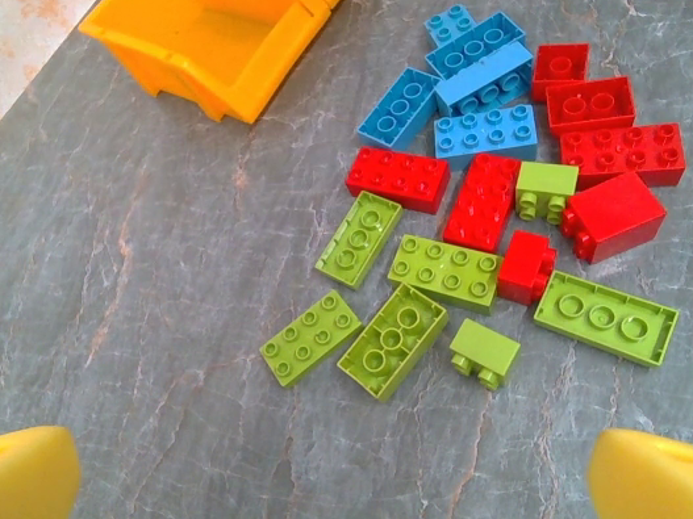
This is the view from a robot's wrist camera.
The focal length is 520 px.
1. If every pixel's y were replaced by height minus y, which side would the green lego near (x=601, y=317) land on, left or right?
right
2. If this image were projected onto a thin translucent screen, which side of the green lego near (x=601, y=317) would the studs-up lime lego near (x=324, y=327) seem to be on, left or right, to someone standing beside the projector?
left
